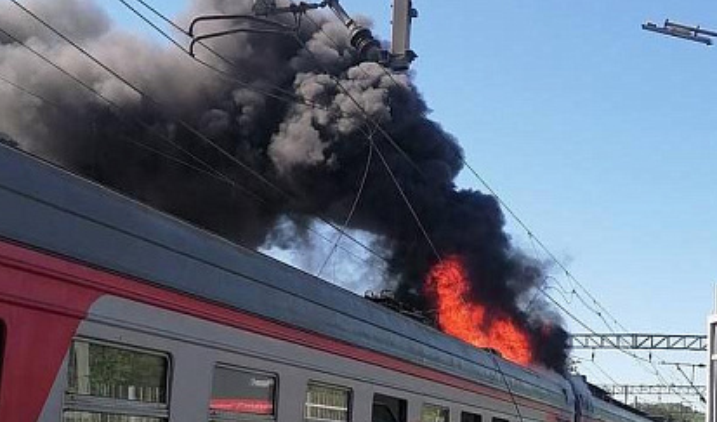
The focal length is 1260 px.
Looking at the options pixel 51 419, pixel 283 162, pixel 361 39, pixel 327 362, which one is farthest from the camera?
pixel 283 162

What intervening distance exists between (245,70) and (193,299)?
584 inches

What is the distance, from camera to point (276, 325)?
25.1ft

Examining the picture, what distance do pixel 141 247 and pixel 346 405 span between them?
2.88 meters

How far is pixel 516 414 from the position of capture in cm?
1375

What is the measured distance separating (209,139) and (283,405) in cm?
1285

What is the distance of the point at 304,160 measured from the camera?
19265 mm

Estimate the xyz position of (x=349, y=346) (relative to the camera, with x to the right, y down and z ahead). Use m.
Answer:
(-0.06, 0.95, 8.85)

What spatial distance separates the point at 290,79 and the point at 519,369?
8.13 metres

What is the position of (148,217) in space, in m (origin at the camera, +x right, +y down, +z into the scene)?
(-1.09, 0.04, 6.58)

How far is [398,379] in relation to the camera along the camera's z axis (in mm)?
9805

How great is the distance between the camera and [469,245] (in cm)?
2051

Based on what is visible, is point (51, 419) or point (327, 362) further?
point (327, 362)

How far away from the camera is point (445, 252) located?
66.7ft

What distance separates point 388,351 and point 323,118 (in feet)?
33.2

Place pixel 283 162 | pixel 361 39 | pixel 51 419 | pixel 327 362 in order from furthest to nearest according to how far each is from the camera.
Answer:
pixel 283 162 > pixel 361 39 > pixel 327 362 > pixel 51 419

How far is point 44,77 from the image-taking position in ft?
68.4

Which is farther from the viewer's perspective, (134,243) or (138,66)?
(138,66)

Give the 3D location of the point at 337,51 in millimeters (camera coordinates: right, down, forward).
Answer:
(-355, -2727, 21468)

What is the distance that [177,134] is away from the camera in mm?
20807

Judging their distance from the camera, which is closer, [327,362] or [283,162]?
[327,362]

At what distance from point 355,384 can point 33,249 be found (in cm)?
389

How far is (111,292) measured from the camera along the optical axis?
5.93 meters
